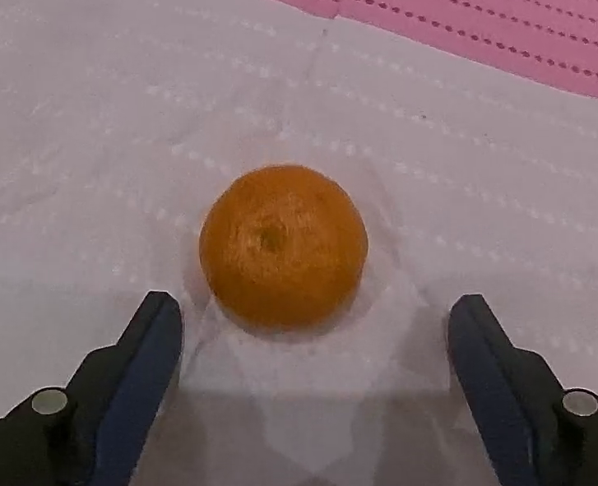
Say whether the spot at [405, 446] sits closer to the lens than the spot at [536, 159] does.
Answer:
Yes
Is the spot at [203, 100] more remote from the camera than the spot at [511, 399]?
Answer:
Yes
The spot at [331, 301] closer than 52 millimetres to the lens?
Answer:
No
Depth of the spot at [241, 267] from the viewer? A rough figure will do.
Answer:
109 millimetres
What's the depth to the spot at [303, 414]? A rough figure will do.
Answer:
118 millimetres
